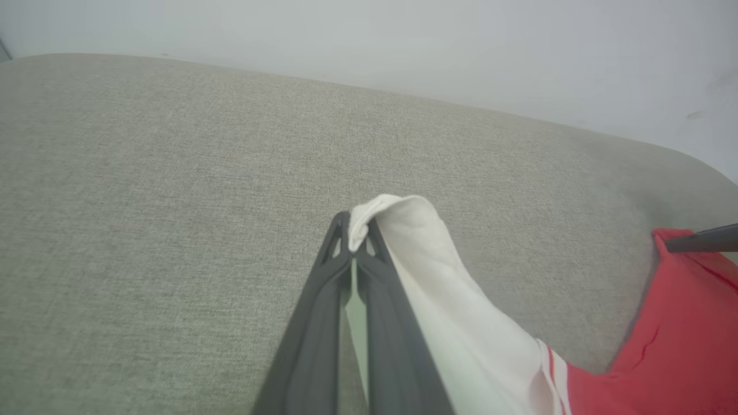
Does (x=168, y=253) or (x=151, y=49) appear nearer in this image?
(x=168, y=253)

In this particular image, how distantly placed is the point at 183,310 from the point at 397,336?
0.13 m

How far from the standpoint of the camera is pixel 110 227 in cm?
16.1

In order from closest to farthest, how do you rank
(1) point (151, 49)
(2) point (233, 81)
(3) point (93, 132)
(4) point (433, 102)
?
(3) point (93, 132), (2) point (233, 81), (4) point (433, 102), (1) point (151, 49)

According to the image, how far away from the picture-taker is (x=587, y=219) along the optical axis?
0.25 meters

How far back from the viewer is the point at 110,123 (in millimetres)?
222

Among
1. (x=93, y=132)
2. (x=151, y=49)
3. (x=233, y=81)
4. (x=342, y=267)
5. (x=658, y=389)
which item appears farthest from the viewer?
(x=151, y=49)

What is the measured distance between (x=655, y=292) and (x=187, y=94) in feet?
1.43

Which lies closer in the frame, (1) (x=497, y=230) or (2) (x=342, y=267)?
(2) (x=342, y=267)

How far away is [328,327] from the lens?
61 mm

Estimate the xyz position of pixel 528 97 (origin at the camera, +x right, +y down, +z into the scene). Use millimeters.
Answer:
(321, -201, 555)

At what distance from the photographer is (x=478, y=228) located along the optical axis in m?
0.21

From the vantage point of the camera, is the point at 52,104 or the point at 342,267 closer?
the point at 342,267

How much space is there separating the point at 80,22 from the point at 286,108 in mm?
446

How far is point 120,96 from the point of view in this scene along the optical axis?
0.25 metres

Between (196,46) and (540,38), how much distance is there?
0.58 meters

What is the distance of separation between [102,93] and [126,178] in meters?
0.13

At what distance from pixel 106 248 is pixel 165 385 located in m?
0.09

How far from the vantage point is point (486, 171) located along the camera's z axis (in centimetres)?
26.8

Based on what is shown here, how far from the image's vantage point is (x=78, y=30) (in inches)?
16.92

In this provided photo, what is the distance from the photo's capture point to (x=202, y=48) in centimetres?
46.4

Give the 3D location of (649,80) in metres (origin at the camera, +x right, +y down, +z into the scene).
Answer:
(0.572, -0.238, 0.541)

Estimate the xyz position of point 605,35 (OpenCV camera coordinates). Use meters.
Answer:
(0.421, -0.288, 0.475)
